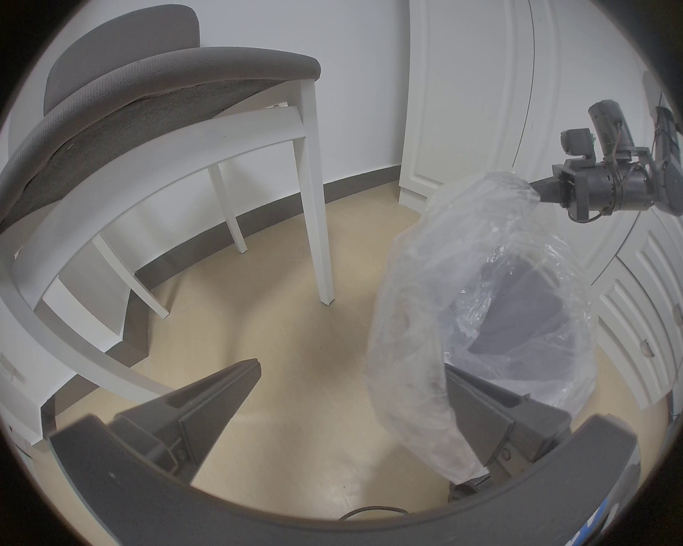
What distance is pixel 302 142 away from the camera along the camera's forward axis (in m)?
0.195

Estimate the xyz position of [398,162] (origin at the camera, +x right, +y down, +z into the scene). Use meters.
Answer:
(0.328, -0.644, 0.940)

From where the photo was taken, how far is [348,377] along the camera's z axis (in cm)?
32.4

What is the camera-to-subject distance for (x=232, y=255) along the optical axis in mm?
584

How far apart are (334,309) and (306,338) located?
3.73 inches

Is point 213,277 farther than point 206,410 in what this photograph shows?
Yes

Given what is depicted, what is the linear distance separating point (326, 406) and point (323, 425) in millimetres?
34

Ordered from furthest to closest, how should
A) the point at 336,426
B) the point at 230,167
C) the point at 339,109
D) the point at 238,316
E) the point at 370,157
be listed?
1. the point at 370,157
2. the point at 339,109
3. the point at 230,167
4. the point at 238,316
5. the point at 336,426

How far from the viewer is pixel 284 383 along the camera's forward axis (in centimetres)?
31.5

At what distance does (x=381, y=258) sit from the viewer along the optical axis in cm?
55.1

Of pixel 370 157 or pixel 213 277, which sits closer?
pixel 213 277

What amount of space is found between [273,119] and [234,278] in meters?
0.475

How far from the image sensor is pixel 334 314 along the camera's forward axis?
42.2 centimetres

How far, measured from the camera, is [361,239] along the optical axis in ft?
2.025

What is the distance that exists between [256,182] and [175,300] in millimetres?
479

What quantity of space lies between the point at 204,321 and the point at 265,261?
253mm

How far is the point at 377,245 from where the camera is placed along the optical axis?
594 millimetres

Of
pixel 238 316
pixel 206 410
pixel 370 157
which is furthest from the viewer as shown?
pixel 370 157

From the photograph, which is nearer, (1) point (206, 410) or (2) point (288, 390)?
(1) point (206, 410)

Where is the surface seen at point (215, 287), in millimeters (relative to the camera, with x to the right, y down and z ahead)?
(-383, 41, 490)

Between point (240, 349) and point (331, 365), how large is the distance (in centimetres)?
20.7

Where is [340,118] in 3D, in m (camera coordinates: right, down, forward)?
(-0.005, -0.615, 0.596)

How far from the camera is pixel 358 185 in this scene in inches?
33.94
